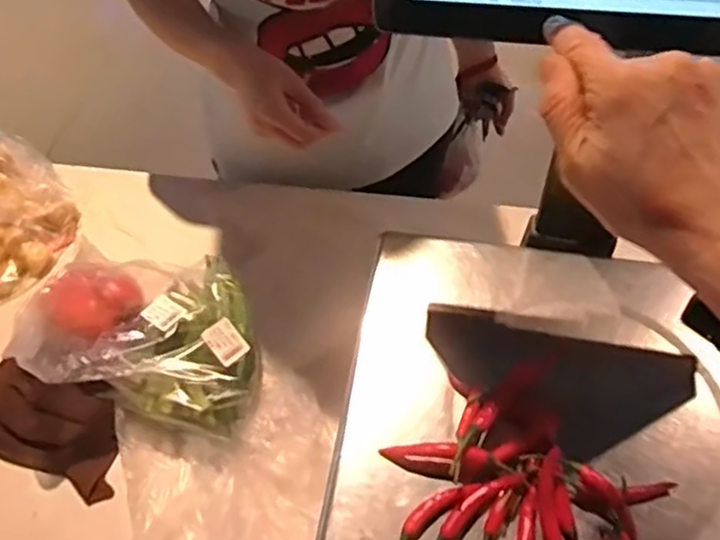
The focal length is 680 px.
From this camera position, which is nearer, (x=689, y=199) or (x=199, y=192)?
(x=689, y=199)

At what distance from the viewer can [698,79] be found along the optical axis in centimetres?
28.3

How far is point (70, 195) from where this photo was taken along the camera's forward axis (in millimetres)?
828

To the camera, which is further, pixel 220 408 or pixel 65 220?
pixel 65 220

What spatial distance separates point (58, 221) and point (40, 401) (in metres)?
0.223

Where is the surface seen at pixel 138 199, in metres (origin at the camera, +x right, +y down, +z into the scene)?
(-0.279, -0.092, 0.849)

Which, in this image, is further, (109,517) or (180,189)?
(180,189)

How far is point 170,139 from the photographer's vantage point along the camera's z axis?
1408mm

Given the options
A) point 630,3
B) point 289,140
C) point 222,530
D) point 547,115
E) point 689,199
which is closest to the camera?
point 689,199

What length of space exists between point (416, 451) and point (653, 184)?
27.6 cm

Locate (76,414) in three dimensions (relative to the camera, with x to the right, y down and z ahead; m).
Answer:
(-0.281, 0.139, 0.690)

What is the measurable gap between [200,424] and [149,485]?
71mm

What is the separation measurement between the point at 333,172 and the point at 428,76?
17.5 centimetres

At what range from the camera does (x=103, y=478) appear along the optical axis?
0.662 meters

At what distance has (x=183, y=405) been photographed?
2.115ft

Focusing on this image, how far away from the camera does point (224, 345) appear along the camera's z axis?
25.79 inches

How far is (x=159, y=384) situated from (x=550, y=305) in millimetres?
374

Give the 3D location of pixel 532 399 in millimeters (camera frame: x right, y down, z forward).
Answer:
(124, 91, 499)

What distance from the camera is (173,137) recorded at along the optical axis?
1408 millimetres

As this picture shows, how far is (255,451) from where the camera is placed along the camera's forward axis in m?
0.643

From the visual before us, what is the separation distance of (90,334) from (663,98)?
1.760ft

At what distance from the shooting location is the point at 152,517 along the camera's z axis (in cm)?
62.7

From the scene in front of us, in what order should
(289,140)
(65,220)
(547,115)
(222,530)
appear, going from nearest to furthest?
(547,115), (222,530), (289,140), (65,220)
